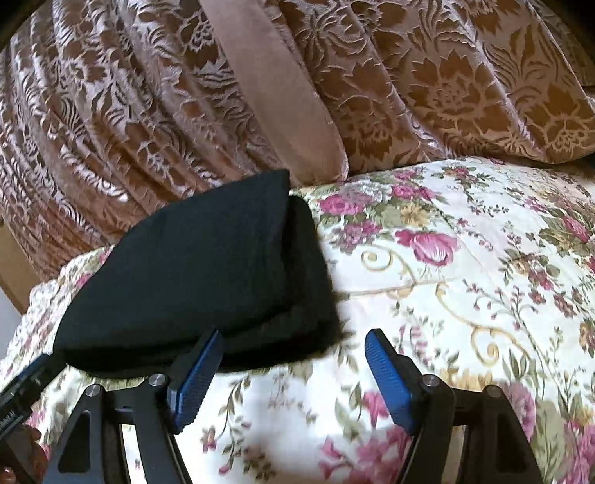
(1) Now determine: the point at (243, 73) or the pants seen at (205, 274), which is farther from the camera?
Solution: the point at (243, 73)
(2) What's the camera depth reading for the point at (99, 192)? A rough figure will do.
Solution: approximately 39 cm
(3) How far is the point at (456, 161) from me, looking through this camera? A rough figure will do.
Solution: approximately 38 cm
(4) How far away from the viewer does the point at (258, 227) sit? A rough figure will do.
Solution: approximately 19 cm
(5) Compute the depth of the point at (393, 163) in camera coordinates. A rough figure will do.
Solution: approximately 42 cm
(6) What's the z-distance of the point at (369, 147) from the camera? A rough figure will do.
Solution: approximately 40 cm
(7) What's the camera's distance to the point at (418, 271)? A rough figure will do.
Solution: approximately 19 cm
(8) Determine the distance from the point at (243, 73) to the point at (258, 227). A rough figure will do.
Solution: approximately 26 cm
